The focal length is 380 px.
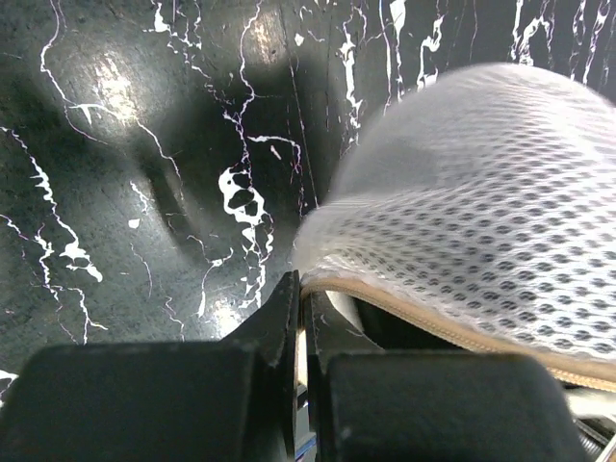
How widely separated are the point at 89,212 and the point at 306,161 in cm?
13.0

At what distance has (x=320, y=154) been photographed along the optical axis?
25.2 cm

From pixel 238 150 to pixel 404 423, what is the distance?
203 millimetres

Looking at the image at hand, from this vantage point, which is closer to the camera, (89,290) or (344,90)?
(89,290)

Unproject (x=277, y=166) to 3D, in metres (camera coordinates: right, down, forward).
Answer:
(-0.020, -0.042, 0.236)

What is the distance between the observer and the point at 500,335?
3.76 inches

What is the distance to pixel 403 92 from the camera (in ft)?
0.90

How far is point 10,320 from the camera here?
180 mm

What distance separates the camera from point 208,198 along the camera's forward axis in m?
0.22

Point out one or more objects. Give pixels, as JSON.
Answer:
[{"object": "mesh", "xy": [481, 212]}]

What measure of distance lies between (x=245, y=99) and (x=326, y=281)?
13.2cm

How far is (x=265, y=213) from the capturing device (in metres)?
0.24

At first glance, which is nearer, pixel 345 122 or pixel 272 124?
pixel 272 124

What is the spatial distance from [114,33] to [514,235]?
0.578 ft

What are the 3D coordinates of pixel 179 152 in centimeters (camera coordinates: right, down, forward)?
(-6.8, -4.3, 19.7)

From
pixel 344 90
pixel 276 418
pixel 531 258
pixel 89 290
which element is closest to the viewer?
pixel 276 418

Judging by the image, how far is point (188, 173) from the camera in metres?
0.20

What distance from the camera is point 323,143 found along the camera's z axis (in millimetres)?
250
